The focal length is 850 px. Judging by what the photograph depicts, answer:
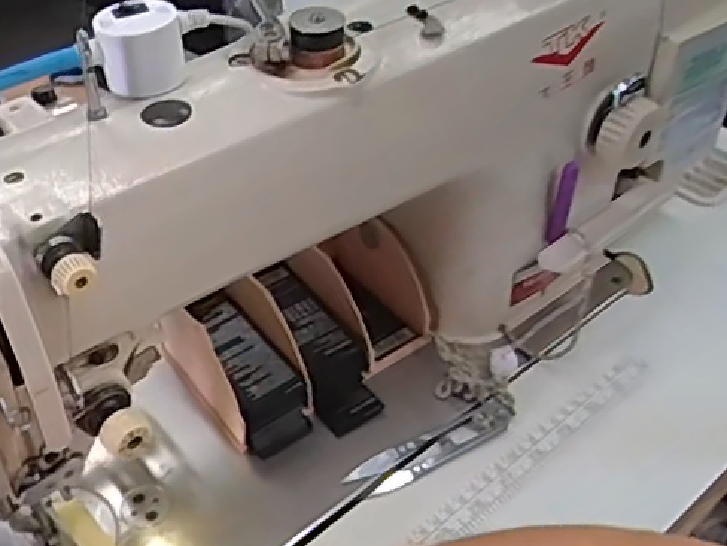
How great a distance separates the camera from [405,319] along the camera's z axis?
22.30 inches

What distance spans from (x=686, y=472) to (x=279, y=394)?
0.837ft

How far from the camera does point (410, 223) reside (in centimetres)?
52.5

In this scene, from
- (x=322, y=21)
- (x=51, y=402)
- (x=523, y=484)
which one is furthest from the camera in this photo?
(x=523, y=484)

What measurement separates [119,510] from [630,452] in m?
0.302

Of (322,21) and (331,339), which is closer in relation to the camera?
(322,21)

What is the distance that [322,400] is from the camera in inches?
19.97

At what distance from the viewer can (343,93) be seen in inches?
14.73

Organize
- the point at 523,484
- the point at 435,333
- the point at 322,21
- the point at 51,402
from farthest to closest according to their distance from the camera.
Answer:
the point at 435,333 > the point at 523,484 > the point at 322,21 > the point at 51,402

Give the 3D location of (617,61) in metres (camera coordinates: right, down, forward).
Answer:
(0.143, -0.120, 0.496)

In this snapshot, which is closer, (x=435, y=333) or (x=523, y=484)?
(x=523, y=484)

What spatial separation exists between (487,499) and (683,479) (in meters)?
0.136

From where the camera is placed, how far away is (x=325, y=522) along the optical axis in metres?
0.468

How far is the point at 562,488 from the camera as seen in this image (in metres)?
0.498

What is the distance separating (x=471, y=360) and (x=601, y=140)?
0.149 metres

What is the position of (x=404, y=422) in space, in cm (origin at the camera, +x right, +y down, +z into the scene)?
(2.4, 9.0, 51.7)

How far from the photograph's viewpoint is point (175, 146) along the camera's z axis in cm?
34.9

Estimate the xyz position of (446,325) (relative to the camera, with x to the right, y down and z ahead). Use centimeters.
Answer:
(5.3, 3.4, 56.1)

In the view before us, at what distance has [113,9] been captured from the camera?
0.362m

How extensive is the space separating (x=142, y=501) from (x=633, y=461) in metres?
0.291

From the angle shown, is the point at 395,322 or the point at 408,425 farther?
the point at 395,322

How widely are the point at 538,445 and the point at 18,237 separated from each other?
1.064ft

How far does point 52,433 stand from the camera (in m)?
0.308
